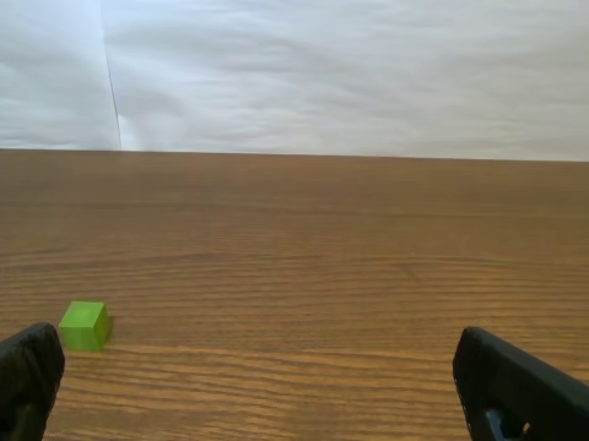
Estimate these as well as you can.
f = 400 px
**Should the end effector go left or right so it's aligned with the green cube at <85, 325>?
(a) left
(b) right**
a

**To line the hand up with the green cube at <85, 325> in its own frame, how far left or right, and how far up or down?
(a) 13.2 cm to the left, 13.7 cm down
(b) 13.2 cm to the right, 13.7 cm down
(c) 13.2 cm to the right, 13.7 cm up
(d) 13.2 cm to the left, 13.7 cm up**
a

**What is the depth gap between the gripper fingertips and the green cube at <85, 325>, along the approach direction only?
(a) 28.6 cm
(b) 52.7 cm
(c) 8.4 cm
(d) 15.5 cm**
d

